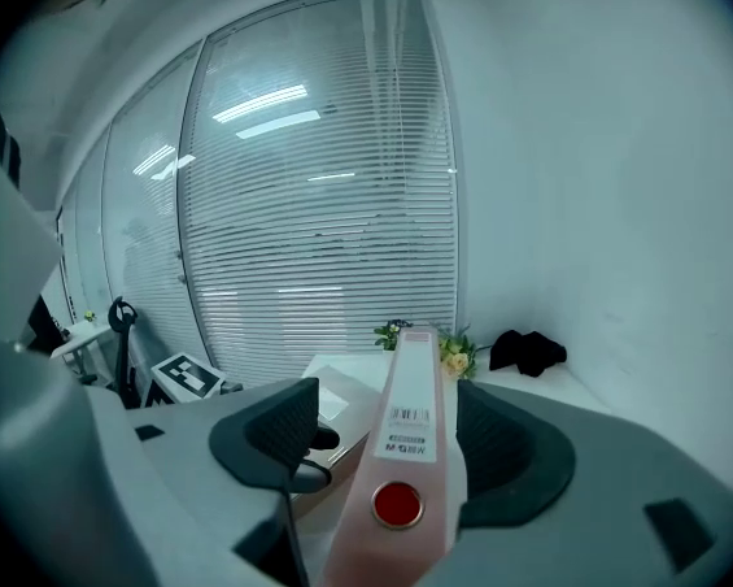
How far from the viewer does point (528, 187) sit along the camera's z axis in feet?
1.486

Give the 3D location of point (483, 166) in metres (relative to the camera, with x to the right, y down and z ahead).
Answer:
(0.346, -0.379, 0.464)

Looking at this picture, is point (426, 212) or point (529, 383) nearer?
point (529, 383)

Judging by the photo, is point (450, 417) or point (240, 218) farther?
point (240, 218)

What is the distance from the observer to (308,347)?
72.1 cm

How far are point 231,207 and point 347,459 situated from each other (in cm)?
80.9

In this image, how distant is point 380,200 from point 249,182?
18.22 inches

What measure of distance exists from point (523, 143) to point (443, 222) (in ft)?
1.278

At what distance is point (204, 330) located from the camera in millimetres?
765

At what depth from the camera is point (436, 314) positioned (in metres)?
0.646

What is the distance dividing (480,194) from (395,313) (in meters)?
0.469

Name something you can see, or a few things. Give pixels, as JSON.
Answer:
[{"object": "small printed label", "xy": [409, 429]}, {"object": "red disc", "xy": [398, 505]}]

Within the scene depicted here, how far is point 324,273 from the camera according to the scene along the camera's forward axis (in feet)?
2.121

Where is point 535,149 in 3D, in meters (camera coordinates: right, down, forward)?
(0.537, -0.460, 0.410)

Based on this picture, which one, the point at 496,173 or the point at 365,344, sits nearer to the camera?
the point at 496,173

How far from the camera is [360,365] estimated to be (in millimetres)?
613

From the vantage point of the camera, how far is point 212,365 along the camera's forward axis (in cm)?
78.8

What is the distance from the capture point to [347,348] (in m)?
0.705
